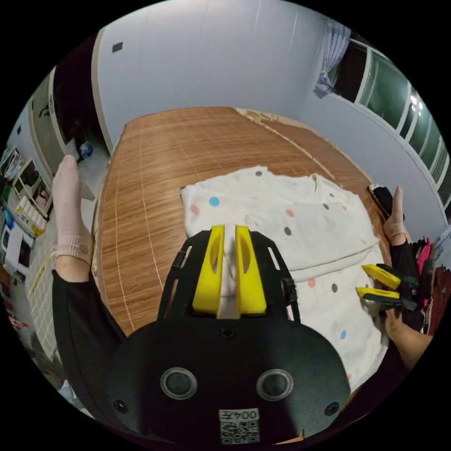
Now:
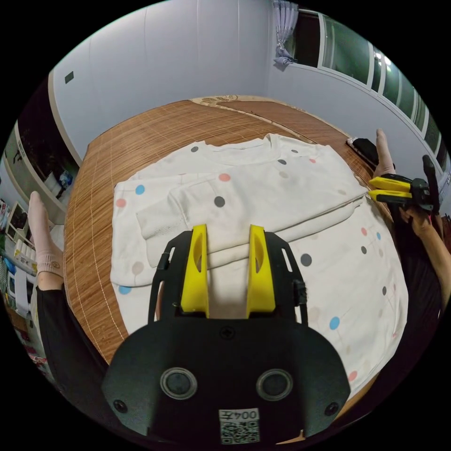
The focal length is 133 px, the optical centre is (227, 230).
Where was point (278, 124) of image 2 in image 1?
[317, 161]
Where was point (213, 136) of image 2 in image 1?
[269, 162]
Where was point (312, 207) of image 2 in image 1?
[342, 250]
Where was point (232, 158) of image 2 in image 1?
[289, 192]
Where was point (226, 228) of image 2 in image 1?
[291, 257]
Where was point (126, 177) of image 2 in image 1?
[186, 179]
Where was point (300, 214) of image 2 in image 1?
[335, 254]
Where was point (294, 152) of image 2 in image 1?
[331, 196]
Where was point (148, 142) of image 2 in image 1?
[203, 145]
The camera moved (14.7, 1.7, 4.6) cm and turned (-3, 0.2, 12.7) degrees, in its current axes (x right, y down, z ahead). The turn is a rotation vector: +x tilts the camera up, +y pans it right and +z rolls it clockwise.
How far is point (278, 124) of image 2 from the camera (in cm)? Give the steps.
Same point in image 1: (317, 161)
Lens distortion: too large to triangulate
Depth by eye ≈ 52.5 cm
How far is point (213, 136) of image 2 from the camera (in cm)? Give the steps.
Same point in image 1: (269, 162)
Lens distortion: too large to triangulate
Depth by eye ≈ 41.6 cm
